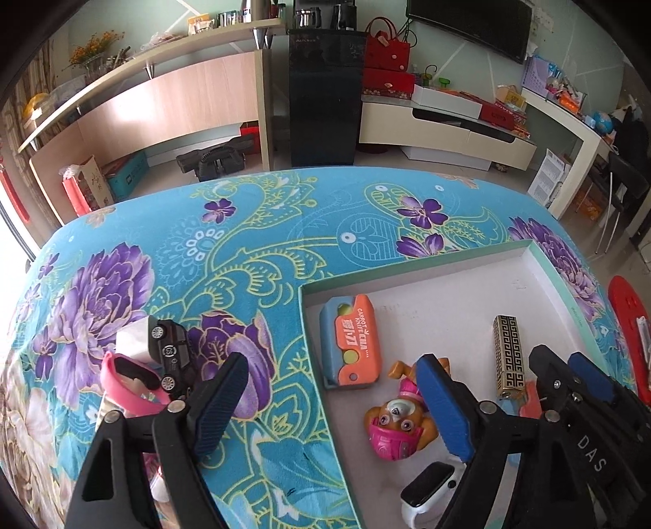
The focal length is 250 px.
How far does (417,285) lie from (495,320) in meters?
0.08

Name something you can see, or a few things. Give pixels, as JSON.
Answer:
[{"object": "pink band", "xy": [130, 383]}]

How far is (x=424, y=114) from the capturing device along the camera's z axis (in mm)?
991

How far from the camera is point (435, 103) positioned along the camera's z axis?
967 mm

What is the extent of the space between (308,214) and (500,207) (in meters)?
0.29

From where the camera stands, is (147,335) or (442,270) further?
(442,270)

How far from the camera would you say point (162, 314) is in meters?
0.20

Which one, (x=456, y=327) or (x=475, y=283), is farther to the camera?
(x=475, y=283)

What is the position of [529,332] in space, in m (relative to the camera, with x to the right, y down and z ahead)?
(0.205, 0.046, 0.195)

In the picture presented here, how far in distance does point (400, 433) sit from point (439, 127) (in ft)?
4.62

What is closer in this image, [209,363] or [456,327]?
[209,363]

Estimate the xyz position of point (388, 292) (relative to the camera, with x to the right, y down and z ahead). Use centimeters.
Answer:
(5.1, 0.5, 21.7)

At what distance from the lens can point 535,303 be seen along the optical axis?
0.704ft

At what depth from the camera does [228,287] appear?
0.22 metres

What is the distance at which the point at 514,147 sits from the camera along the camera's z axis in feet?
3.66

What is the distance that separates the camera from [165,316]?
0.20 m

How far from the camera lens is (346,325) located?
17.7cm

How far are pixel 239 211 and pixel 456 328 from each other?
26.0 centimetres
